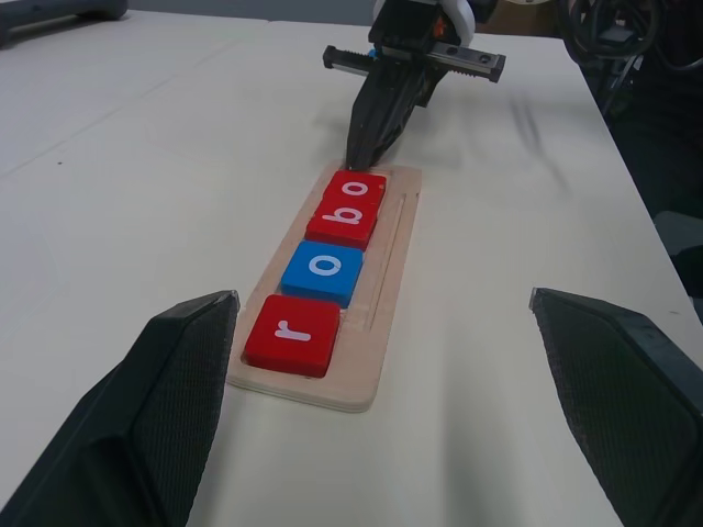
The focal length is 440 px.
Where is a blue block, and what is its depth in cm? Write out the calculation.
Pixel: (323, 271)
Edge pixels: (289, 264), (356, 279)
Size in the image = sqrt((356 - 289)^2 + (279 - 264)^2) = 69 px
True size: about 3.0 cm
Distance from the camera = focal length * true size / size in the image = 440 * 3.0 / 69 = 19.1 cm
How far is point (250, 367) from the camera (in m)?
0.159
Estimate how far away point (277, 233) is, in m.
0.227
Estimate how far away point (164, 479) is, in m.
0.064
